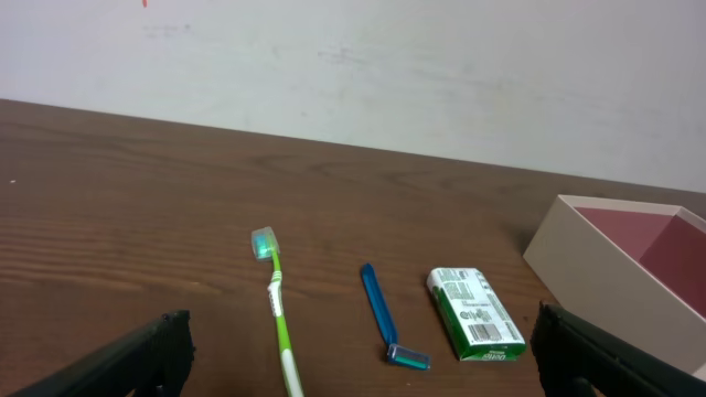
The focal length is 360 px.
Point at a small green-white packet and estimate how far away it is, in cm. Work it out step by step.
Location: (474, 314)
Edge pixels: (456, 267), (495, 359)
Apparent span = √((495 − 456)² + (359 − 267)²) = 100 px
True span ≈ 8.6 cm
Distance = focal length × true span ÷ apparent span = 360 × 8.6 ÷ 100 = 31.0 cm
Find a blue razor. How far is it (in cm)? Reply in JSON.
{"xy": [381, 314], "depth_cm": 30.9}
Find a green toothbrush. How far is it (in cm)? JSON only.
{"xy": [278, 309], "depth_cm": 29.1}
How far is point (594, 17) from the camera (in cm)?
54.9
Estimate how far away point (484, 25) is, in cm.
53.7
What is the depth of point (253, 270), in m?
0.332
